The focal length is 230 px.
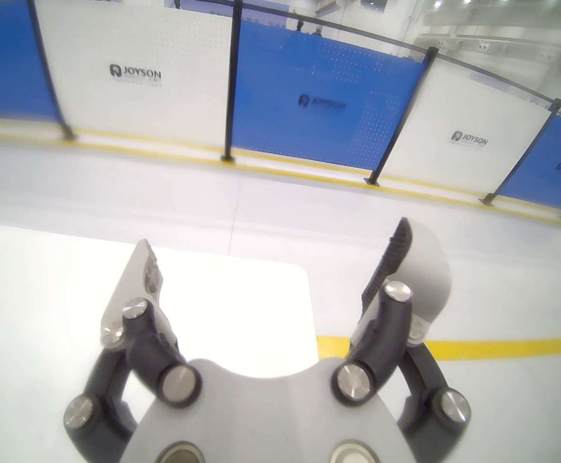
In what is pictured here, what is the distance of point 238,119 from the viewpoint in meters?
1.92

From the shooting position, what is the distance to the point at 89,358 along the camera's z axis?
304 mm

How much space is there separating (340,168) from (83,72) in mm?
2311

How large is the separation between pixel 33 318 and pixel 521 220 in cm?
347.7

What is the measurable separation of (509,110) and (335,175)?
1.62m

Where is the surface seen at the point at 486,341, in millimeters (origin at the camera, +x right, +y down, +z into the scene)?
(1099, 586, 1188)

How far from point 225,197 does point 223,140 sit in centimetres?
69.1

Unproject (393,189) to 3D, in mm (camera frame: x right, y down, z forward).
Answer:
(1089, -404, 2223)

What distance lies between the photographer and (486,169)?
2.29 meters

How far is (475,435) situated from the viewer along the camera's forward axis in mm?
874

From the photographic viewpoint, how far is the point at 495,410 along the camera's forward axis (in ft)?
3.13

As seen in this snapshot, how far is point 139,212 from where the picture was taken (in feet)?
4.74

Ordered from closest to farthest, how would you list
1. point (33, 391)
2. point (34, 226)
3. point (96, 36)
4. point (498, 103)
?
point (33, 391), point (34, 226), point (96, 36), point (498, 103)

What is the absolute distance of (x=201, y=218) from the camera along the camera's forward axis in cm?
149.3

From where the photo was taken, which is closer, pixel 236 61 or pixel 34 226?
pixel 34 226

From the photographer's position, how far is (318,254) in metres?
1.43

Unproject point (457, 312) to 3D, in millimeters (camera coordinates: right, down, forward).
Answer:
(1002, 459, 1286)

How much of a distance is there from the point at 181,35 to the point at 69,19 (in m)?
0.83

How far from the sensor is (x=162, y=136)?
201.8 cm

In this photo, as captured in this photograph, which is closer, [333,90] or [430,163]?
[333,90]

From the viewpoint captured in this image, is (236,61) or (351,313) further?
(236,61)

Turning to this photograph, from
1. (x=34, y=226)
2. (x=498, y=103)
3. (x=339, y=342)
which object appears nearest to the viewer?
(x=339, y=342)

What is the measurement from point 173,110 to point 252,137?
688 mm
